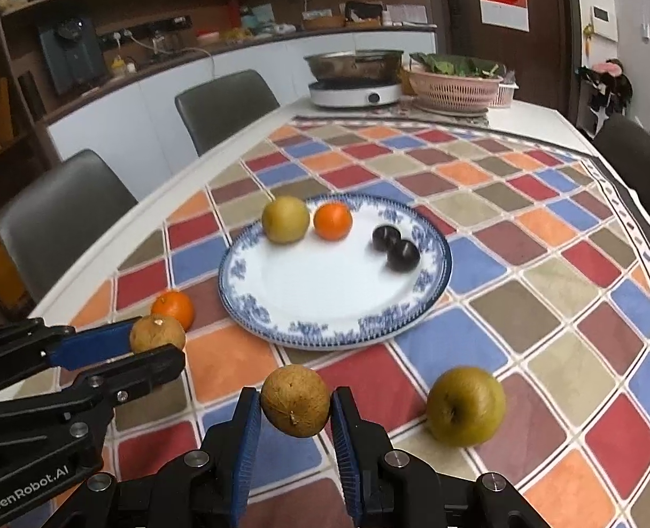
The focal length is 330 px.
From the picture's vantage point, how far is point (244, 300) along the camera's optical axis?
27.6 centimetres

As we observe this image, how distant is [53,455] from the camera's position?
57mm

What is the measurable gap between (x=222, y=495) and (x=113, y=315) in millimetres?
315

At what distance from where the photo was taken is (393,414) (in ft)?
0.64

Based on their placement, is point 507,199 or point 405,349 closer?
point 405,349

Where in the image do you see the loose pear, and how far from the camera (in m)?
(465, 406), 0.153 m

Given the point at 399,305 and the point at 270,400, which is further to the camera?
the point at 399,305

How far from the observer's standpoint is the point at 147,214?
1.551ft

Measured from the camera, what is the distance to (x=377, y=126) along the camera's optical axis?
2.106ft

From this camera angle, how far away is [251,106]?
955mm

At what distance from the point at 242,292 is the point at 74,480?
0.23 m

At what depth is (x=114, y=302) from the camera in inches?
12.42

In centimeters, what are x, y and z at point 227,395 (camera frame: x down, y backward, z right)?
(9.4, -21.7, -7.0)

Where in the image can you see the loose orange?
(174, 307)

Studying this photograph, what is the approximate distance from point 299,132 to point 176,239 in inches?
15.44

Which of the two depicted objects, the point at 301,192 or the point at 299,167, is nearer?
the point at 301,192

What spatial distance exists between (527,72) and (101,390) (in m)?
2.56

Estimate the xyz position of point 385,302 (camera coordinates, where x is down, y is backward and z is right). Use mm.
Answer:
(31, -265, 49)

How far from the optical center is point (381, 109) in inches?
29.89
